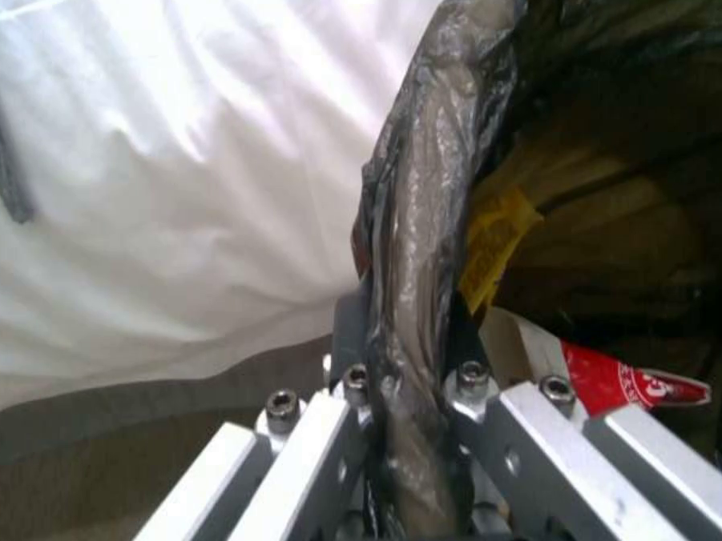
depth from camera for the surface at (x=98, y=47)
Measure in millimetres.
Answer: Approx. 243 millimetres.
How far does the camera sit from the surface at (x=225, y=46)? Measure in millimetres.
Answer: Approx. 248 millimetres.
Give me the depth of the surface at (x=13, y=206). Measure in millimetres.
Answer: Approx. 261 millimetres.
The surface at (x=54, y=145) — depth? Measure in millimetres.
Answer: Approx. 256 millimetres.
